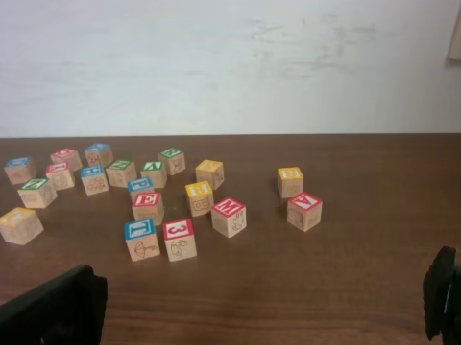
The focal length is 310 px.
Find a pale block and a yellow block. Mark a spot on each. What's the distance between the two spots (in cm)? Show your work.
Pale block: at (303, 204), depth ≈ 36.5 cm
Yellow block: at (199, 190), depth ≈ 39.8 cm
Difference across the image ≈ 12.9 cm
Depth difference = 39.8 - 36.5 = 3.3 cm
Straight-line distance = √(difference across the image² + depth difference²) = √(12.9² + 3.3²) = 13.3 cm
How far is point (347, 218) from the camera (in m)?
0.390
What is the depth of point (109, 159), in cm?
52.2
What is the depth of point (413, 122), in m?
0.610
